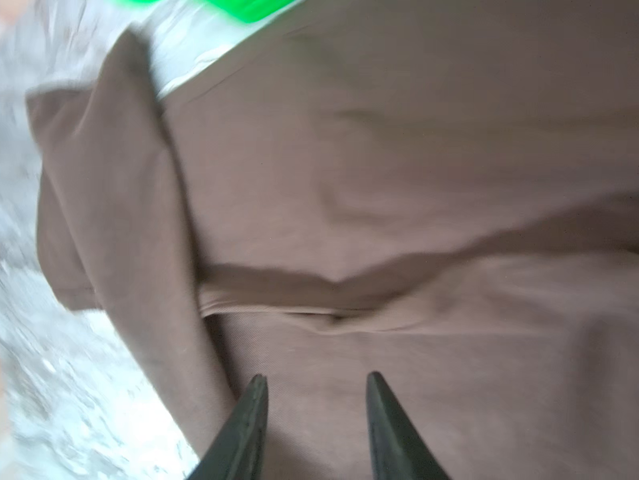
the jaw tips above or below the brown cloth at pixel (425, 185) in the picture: below
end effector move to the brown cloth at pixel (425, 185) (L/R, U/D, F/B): 76 millimeters right / 35 millimeters up / 112 millimeters forward
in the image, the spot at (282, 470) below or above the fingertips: below
